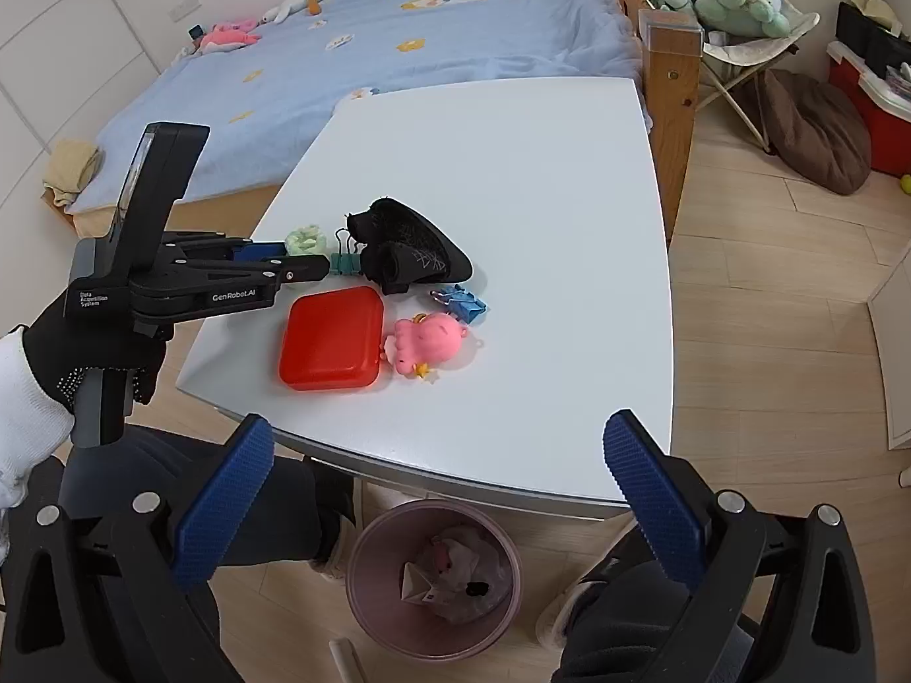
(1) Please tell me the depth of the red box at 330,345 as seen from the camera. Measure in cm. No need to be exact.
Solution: Somewhere near 23 centimeters.
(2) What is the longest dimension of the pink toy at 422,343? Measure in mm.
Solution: Estimated 45 millimeters.
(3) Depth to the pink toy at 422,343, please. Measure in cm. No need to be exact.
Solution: Somewhere near 22 centimeters.
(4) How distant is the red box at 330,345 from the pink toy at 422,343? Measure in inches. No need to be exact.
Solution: Best guess: 2 inches.
